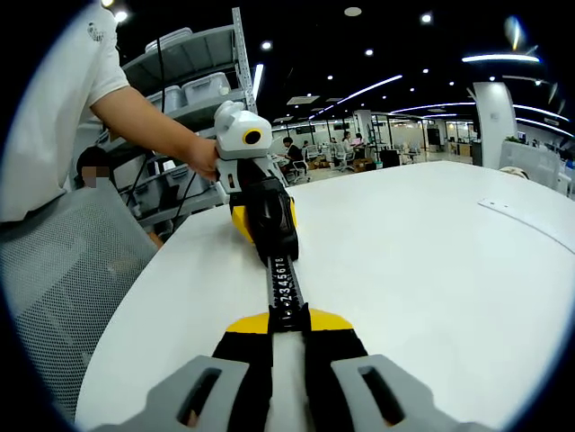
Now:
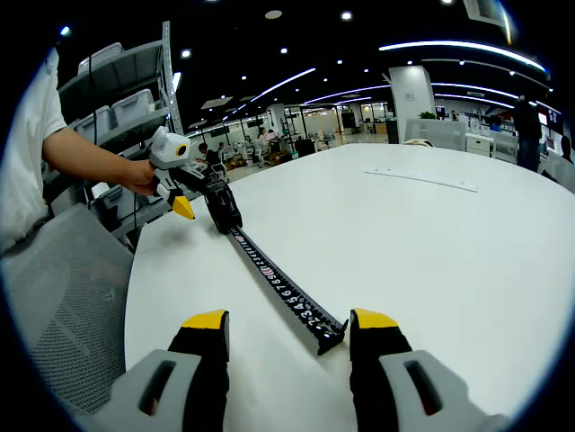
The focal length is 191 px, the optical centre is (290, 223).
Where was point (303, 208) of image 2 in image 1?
[402, 248]
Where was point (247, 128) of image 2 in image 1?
[333, 130]
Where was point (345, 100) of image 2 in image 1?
[431, 114]
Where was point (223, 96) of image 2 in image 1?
[309, 94]
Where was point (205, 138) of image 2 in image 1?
[290, 134]
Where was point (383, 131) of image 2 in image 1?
[466, 153]
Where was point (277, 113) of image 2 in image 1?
[363, 119]
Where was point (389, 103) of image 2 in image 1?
[474, 123]
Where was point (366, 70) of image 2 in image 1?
[451, 83]
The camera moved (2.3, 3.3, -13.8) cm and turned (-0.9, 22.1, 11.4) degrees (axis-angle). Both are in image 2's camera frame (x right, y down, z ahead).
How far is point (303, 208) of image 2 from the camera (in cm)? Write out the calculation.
Same point in image 1: (402, 248)
Lens distortion: too large to triangulate
Estimated depth: about 34.3 cm
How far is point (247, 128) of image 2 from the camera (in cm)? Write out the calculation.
Same point in image 1: (333, 130)
Lens distortion: too large to triangulate
Estimated depth: about 540.5 cm
